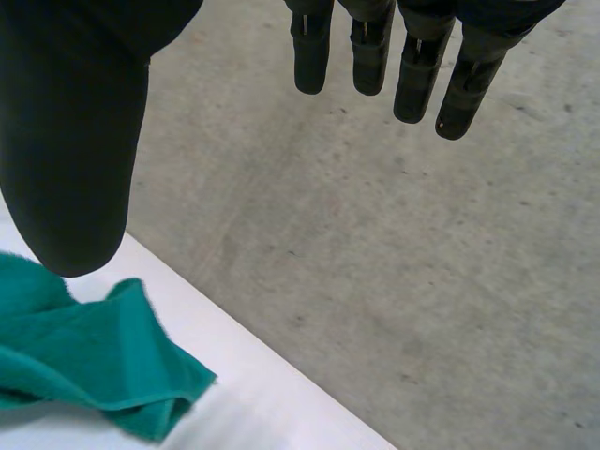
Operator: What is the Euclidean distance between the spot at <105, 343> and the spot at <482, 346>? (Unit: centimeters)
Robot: 53.8
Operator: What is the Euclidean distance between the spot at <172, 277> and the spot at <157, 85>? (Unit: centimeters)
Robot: 38.5
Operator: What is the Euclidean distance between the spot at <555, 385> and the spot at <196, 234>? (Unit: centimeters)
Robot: 65.1
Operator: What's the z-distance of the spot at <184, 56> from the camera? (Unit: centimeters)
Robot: 72.4
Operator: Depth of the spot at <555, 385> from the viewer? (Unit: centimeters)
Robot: 55.6
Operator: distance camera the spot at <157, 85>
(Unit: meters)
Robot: 0.741
